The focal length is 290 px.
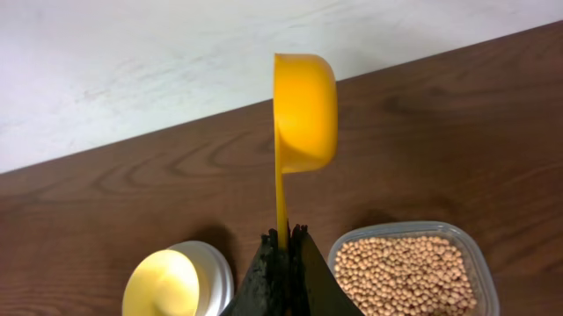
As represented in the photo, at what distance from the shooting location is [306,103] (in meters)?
0.10

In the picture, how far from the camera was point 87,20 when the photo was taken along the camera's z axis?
0.40 m

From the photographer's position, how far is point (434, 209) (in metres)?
0.39

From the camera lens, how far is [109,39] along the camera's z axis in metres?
0.42

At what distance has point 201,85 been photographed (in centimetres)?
52.0

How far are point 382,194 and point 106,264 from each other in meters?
0.50

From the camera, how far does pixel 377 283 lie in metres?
0.32

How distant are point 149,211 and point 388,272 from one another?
0.43m

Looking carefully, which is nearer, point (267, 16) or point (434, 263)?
point (434, 263)

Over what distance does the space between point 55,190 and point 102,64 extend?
0.38 metres

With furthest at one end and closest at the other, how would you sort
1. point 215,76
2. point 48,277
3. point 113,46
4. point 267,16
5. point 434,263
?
1. point 48,277
2. point 215,76
3. point 113,46
4. point 267,16
5. point 434,263

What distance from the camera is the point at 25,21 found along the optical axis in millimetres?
392

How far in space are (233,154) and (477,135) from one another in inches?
15.50

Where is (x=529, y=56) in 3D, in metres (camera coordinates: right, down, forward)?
(0.384, -0.153, 0.434)

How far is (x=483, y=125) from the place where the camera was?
0.41m

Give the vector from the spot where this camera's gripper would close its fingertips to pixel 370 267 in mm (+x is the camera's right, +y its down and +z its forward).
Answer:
(105, 92, 230)

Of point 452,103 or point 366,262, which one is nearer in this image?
point 366,262

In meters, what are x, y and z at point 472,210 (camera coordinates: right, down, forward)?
(0.253, 0.070, 0.369)

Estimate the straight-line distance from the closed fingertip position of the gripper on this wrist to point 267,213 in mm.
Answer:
372

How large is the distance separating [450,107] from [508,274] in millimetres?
240

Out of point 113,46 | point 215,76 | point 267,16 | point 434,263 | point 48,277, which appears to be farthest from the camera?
point 48,277

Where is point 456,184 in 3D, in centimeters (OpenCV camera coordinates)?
(24.4, 3.9, 38.9)

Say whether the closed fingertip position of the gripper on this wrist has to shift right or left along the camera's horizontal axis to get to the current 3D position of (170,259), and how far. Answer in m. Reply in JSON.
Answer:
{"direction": "left", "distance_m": 0.151}

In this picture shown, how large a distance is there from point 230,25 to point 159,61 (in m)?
0.14

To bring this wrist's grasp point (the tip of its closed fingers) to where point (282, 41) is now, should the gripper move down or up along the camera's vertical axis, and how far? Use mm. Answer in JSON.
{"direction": "up", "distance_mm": 216}

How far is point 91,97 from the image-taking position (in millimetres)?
529

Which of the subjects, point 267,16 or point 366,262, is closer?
point 366,262
